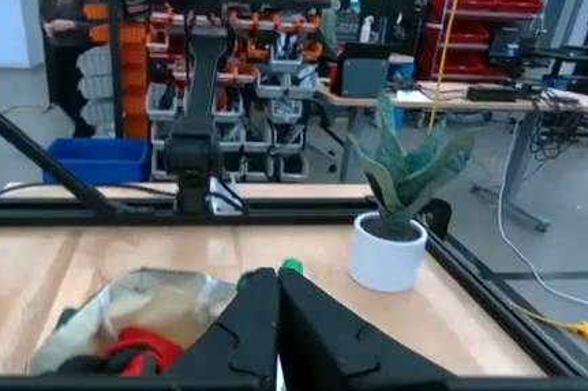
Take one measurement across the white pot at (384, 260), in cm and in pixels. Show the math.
Physical span ~ 9.2 cm
Opposite edges: (351, 247), (422, 259)
Span in pixels = sqrt((422 - 351)**2 + (259 - 247)**2) = 72 px
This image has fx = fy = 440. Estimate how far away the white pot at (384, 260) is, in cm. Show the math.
Depth = focal length * physical span / span in pixels = 440 * 9.2 / 72 = 56.2 cm
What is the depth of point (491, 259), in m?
2.340
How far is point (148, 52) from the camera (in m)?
2.323
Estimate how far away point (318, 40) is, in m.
2.214
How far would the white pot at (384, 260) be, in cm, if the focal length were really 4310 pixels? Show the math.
Depth = focal length * physical span / span in pixels = 4310 * 9.2 / 72 = 550.7 cm
